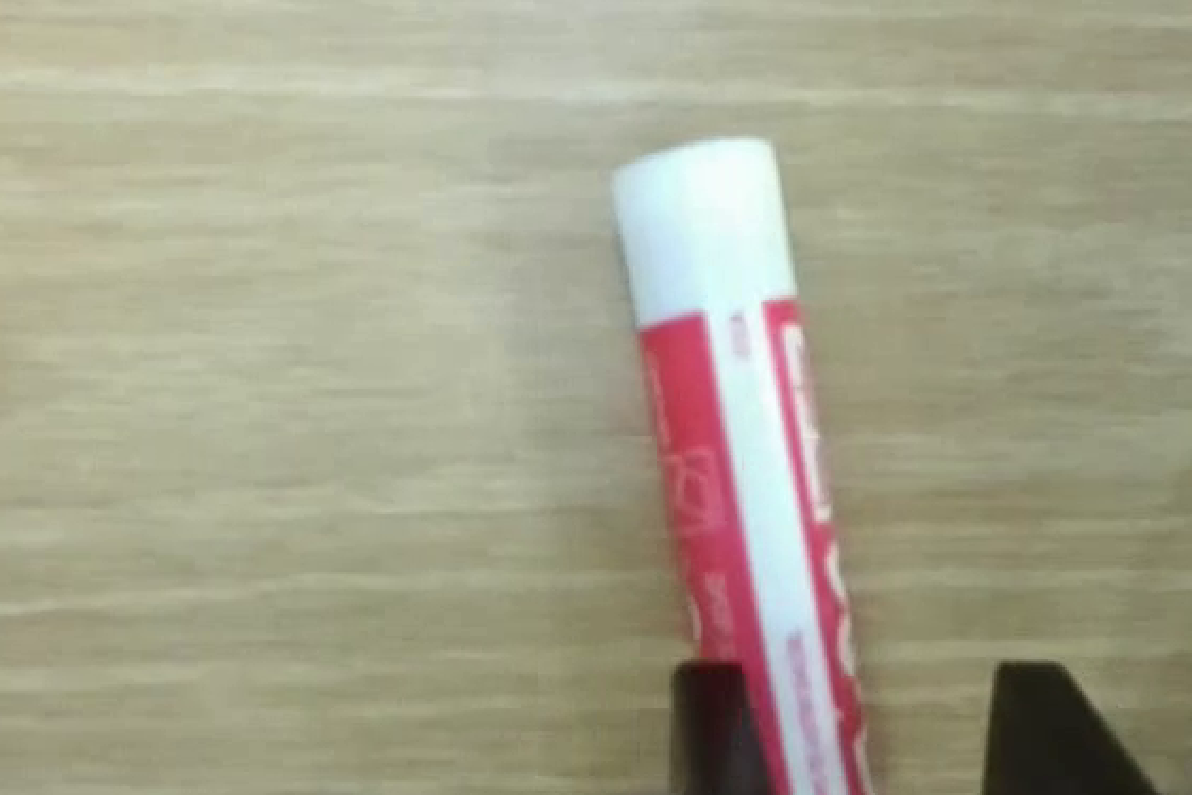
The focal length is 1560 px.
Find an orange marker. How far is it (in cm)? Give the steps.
Position in the image: (744, 462)
Edges: (680, 571), (836, 546)
Size in the image = sqrt((836 - 680)^2 + (571 - 546)^2) = 158 px
Physical size: about 1.7 cm
Distance = focal length * physical size / size in the image = 1560 * 1.7 / 158 = 16.8 cm
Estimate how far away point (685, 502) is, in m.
0.17
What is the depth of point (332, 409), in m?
0.18
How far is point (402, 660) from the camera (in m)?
0.18
